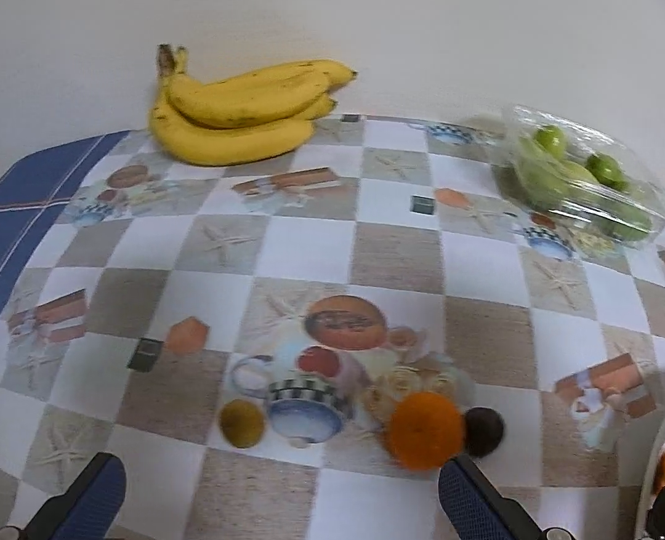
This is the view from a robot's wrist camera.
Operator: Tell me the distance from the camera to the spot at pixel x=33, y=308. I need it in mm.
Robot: The spot at pixel x=33, y=308 sits about 255 mm away.
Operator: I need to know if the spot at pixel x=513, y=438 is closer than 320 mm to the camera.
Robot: Yep
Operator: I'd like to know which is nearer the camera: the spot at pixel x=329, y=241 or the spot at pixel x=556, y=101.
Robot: I'd say the spot at pixel x=329, y=241.
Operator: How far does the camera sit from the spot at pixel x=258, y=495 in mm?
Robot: Looks like 171 mm.
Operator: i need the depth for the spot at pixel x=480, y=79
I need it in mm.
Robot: About 371 mm.
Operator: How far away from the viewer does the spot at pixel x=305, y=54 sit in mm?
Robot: The spot at pixel x=305, y=54 sits about 379 mm away.
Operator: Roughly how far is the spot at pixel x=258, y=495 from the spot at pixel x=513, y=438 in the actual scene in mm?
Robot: approx 151 mm
